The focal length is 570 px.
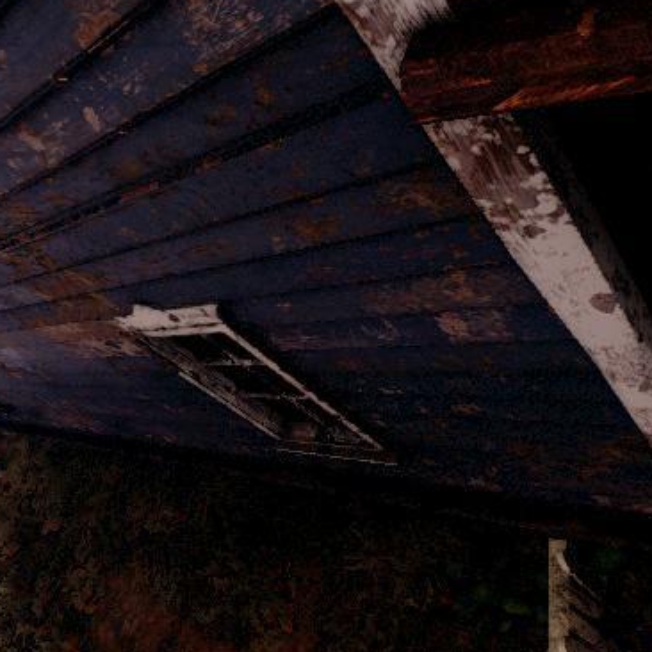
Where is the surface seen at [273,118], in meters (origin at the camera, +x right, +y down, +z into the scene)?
(-0.14, -0.54, 1.42)

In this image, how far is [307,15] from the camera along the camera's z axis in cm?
111

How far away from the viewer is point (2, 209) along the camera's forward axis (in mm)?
2381

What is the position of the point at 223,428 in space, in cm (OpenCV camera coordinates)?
(-82, 78, 456)

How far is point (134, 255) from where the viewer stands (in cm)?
237

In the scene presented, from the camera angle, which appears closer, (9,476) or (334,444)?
(334,444)

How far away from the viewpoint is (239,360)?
324cm

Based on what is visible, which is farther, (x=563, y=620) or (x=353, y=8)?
(x=563, y=620)

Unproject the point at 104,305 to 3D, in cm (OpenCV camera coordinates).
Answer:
(-120, -12, 299)

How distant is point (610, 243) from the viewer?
165 centimetres

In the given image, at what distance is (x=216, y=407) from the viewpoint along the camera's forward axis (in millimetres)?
4060

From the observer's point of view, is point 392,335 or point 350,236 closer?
point 350,236

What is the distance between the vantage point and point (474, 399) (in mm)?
2574

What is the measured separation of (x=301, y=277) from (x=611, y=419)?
131 cm

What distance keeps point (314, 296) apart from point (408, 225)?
0.66 metres

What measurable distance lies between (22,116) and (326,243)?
1075mm

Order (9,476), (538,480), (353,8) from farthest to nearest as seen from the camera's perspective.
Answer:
(9,476) > (538,480) > (353,8)

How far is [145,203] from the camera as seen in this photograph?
1945 millimetres

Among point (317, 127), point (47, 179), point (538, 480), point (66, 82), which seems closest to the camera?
point (317, 127)

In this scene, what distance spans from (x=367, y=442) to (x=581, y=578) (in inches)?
56.6

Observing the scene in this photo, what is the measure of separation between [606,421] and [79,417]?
5554mm

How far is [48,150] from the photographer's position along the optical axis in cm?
184

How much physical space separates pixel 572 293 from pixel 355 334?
92 cm
